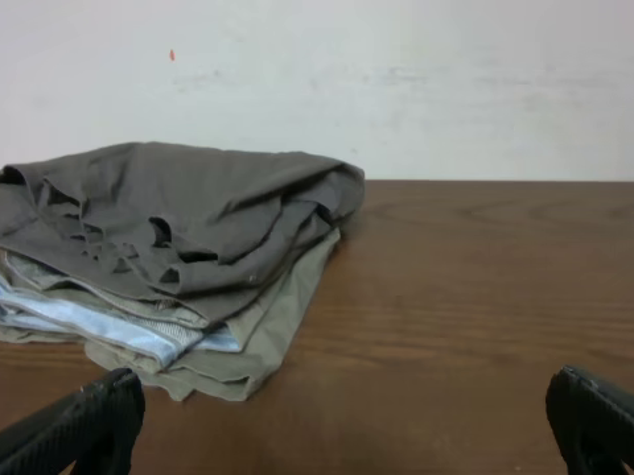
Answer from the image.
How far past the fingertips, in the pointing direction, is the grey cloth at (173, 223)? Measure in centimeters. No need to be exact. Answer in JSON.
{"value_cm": 20}
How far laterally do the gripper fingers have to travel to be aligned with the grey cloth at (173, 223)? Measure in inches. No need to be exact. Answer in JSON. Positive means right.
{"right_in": -5}
